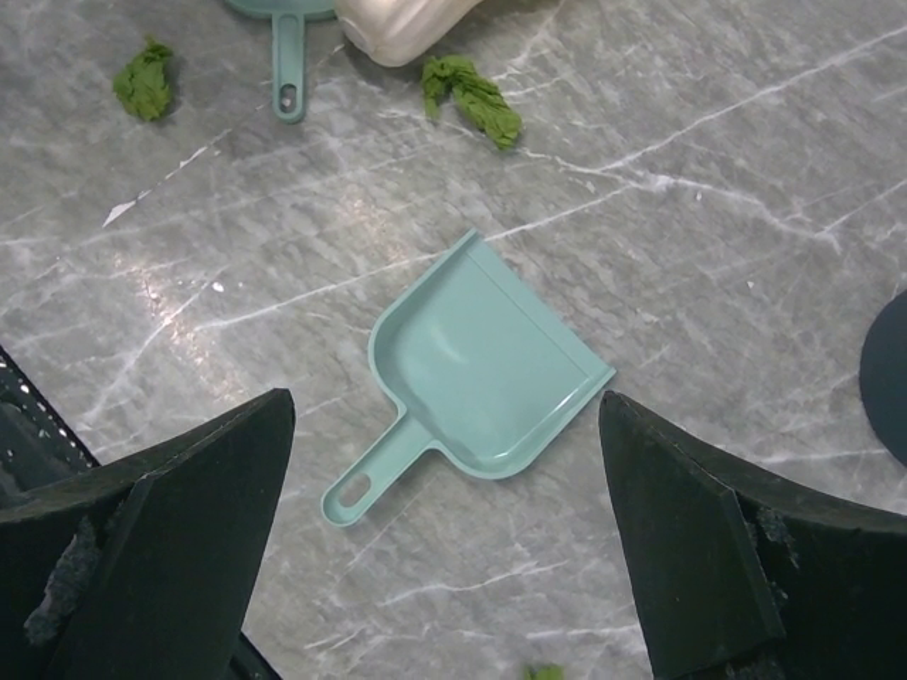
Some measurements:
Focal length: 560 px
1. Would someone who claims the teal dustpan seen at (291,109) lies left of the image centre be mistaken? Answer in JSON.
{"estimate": "no"}
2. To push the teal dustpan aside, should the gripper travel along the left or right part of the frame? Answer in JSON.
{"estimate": "left"}
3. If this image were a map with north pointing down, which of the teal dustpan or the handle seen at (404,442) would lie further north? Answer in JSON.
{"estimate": "the handle"}
